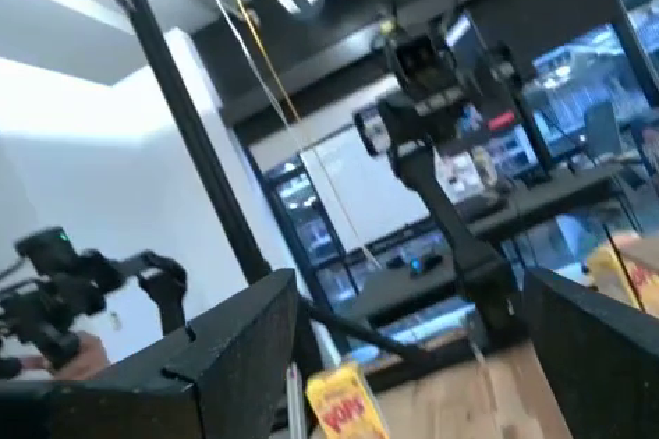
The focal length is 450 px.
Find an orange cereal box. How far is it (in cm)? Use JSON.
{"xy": [337, 390], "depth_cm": 59.4}
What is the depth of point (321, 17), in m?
3.591
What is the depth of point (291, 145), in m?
3.787
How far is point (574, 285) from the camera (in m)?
0.092
